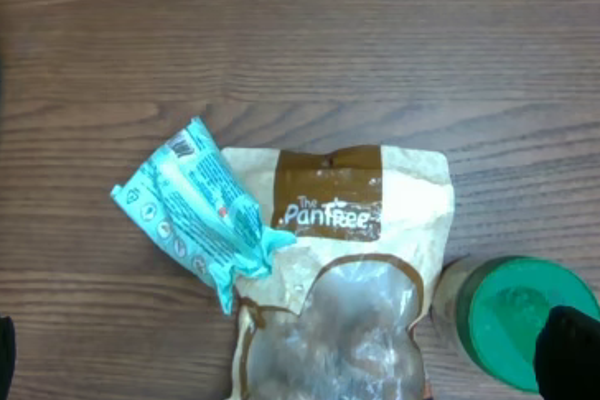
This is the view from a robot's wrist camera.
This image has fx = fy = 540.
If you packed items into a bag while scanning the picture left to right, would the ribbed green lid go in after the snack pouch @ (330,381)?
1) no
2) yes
2
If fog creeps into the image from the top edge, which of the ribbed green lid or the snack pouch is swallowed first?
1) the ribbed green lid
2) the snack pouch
1
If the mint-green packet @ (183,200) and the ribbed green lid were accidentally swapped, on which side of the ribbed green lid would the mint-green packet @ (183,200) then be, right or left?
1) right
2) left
1
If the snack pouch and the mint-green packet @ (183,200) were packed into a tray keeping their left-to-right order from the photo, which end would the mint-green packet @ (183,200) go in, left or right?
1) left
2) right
1
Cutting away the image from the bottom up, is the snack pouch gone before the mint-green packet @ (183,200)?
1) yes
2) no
1
